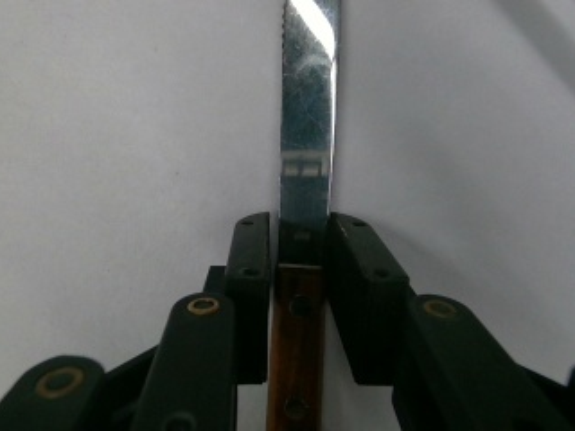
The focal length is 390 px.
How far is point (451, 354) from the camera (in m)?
0.056
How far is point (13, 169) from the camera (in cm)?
10.7
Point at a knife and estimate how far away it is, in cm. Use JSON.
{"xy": [306, 363], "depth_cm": 8.7}
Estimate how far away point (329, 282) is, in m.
0.089
